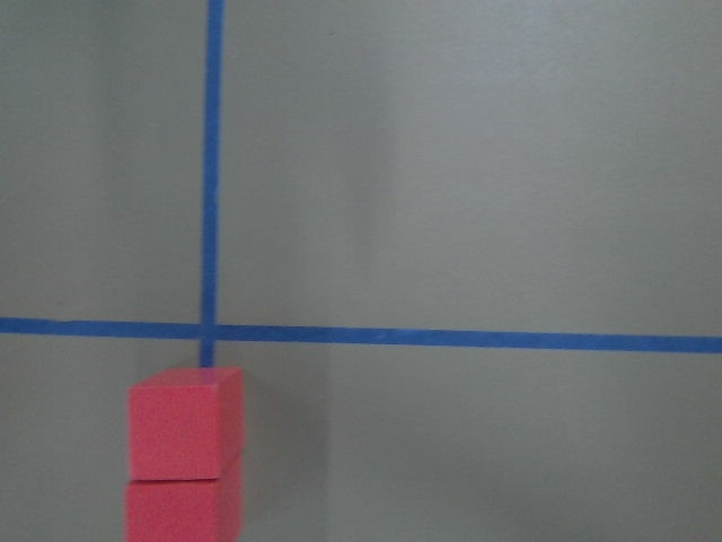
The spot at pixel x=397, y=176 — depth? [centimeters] 32.4 centimetres
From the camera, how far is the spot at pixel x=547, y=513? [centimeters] 32.3 centimetres
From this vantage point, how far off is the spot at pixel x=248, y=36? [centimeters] 32.7 centimetres
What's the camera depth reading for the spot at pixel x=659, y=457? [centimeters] 31.9 centimetres
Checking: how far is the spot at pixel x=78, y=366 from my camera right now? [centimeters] 33.4 centimetres
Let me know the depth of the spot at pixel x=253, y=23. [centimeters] 32.6 centimetres
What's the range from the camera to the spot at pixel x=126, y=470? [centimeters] 33.3 centimetres
